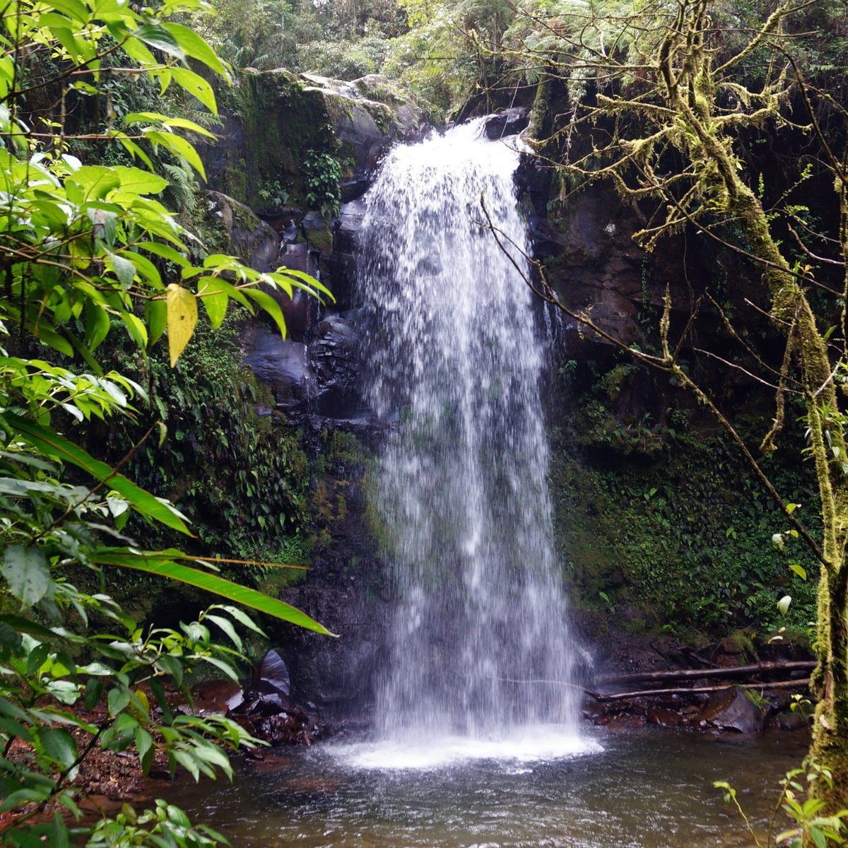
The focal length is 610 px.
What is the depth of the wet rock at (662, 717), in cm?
697.3
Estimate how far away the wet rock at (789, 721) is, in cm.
657.8
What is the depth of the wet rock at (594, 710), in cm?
725.0
